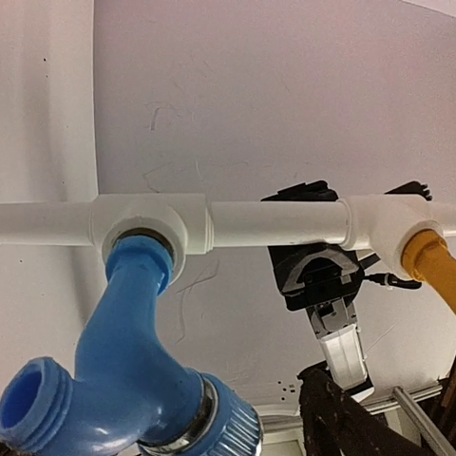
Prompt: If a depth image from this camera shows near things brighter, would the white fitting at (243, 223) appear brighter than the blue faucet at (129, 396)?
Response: no

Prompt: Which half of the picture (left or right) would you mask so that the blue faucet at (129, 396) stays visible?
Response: right

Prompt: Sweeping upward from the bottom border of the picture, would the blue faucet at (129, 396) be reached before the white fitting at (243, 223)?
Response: yes

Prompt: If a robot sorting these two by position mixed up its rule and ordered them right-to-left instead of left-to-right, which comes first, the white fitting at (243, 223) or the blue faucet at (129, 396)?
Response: the white fitting

